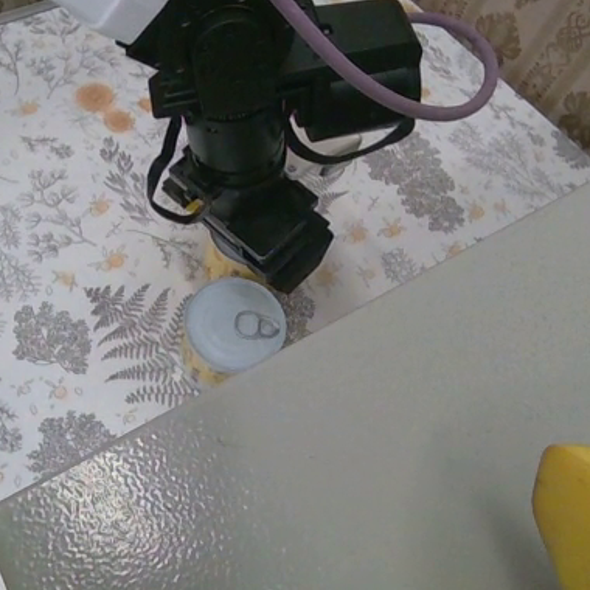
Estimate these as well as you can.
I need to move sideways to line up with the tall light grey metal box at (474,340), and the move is 5.2 centimetres to the right.
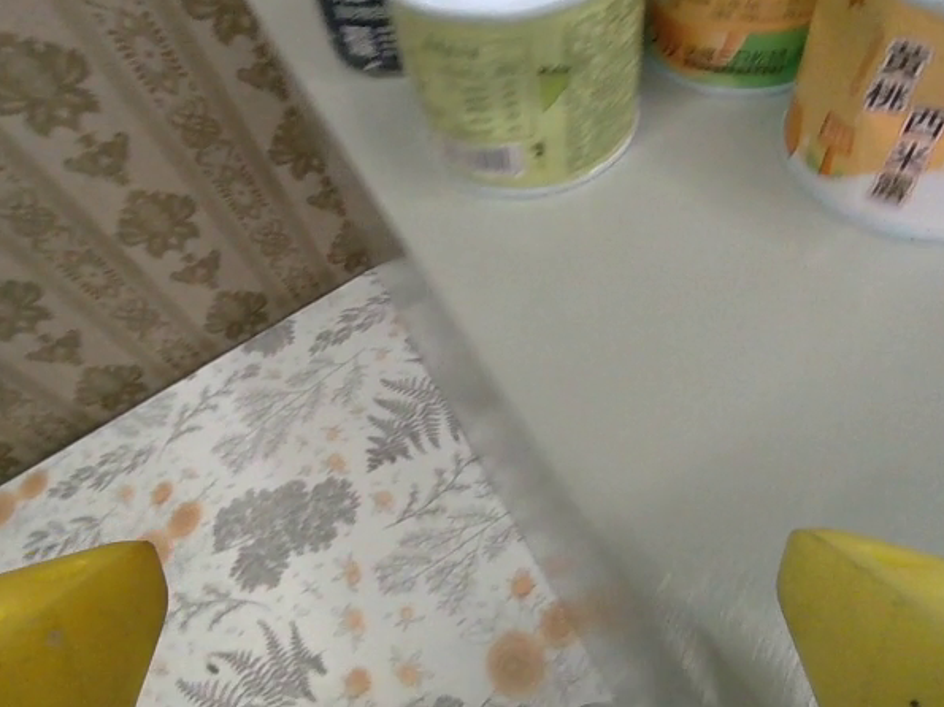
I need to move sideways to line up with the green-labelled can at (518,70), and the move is 1.3 centimetres to the right.
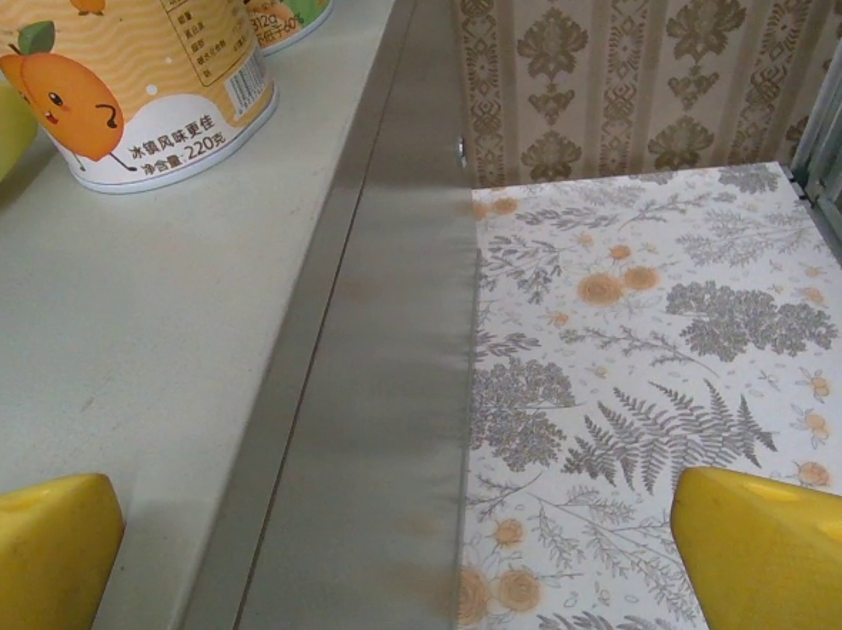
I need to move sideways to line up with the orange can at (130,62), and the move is 6.6 centimetres to the left.
